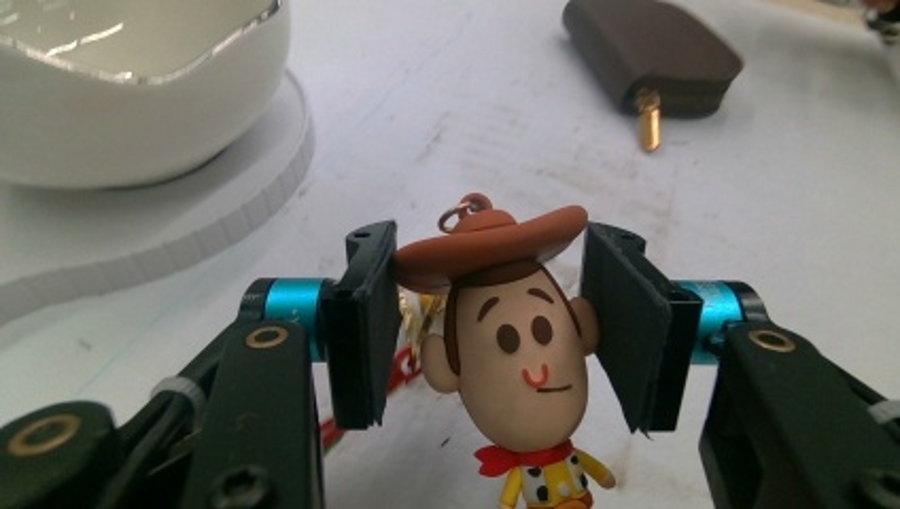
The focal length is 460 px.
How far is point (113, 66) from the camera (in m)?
0.189
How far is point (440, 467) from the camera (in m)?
0.136
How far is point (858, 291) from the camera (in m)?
0.201
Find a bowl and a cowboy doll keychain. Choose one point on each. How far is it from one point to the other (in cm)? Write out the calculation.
Bowl: pixel (139, 79), depth ≈ 12.7 cm
Cowboy doll keychain: pixel (508, 355), depth ≈ 8.2 cm
Offset in the image plane ≈ 11.7 cm
Depth offset = 12.7 − 8.2 = 4.5 cm
Straight-line distance = √(offset in the image plane² + depth offset²) = √(11.7² + 4.5²) = 12.5 cm
